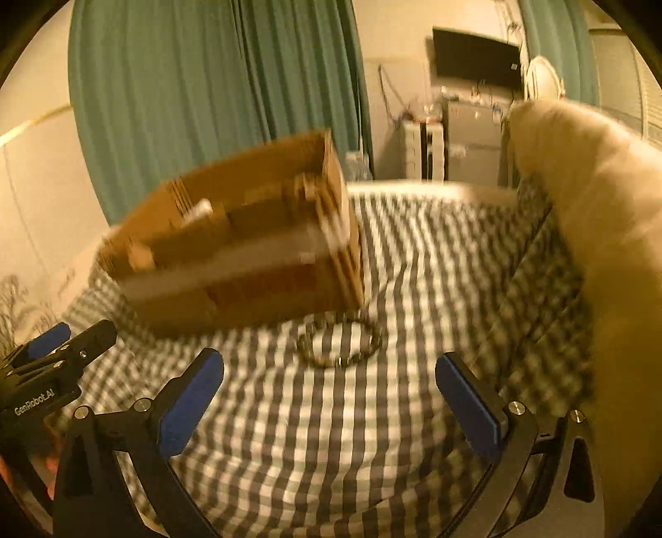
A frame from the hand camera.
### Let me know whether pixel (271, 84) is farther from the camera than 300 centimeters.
No.

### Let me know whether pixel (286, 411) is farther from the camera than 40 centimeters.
No.

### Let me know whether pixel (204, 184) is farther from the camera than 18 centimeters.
Yes.

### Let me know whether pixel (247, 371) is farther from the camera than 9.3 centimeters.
Yes.

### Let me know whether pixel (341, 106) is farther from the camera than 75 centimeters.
Yes.

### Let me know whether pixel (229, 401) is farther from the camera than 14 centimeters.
Yes.

